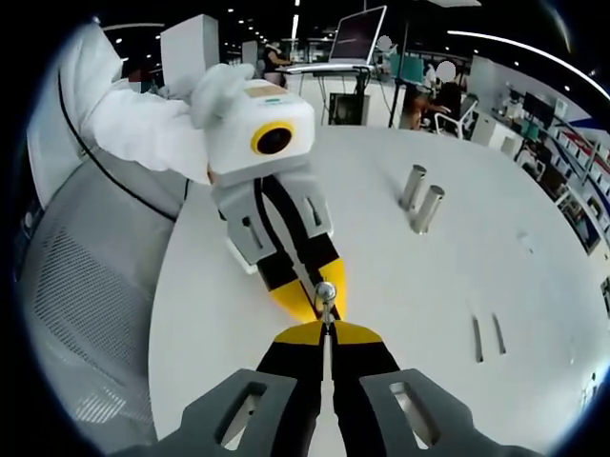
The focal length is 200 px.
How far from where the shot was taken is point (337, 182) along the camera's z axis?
304 millimetres

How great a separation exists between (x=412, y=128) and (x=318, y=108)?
0.987 metres

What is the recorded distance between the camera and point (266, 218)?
0.146 metres

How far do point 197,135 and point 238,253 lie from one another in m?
0.115

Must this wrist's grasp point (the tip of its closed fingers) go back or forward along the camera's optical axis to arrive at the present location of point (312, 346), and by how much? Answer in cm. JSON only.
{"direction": "back", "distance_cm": 4.6}

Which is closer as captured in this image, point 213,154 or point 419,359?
point 213,154

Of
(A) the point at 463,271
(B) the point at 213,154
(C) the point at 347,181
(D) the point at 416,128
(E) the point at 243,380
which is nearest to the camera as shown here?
(E) the point at 243,380

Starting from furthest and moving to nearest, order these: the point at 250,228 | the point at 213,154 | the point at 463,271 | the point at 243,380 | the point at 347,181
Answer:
the point at 347,181 → the point at 463,271 → the point at 250,228 → the point at 213,154 → the point at 243,380

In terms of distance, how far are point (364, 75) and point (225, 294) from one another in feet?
2.713

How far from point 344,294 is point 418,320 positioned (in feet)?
0.287

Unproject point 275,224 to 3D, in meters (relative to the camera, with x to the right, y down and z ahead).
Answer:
(-0.049, -0.011, 0.243)

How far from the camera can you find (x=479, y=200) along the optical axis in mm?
300

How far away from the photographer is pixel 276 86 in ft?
0.343

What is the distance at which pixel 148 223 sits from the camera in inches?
8.26

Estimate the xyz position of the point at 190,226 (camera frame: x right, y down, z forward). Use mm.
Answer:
(-173, -9, 239)

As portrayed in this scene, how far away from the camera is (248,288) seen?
18.5cm

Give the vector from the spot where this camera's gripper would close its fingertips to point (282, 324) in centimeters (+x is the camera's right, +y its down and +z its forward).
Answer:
(-3.4, 1.8, 3.7)

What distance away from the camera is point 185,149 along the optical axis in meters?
0.147

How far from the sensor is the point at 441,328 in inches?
6.08

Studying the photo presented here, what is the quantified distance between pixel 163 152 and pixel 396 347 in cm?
28.0

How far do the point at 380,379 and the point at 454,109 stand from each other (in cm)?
243.6

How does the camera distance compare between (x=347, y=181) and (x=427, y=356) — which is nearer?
(x=427, y=356)

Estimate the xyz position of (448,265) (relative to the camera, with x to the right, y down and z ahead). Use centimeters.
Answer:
(15.8, 3.9, 20.4)

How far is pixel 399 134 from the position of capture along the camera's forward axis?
481 millimetres

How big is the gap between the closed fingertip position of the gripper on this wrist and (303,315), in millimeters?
15

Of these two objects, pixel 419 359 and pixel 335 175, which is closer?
pixel 419 359

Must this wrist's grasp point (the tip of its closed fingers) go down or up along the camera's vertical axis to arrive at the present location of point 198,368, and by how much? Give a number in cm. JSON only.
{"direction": "down", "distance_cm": 5.8}
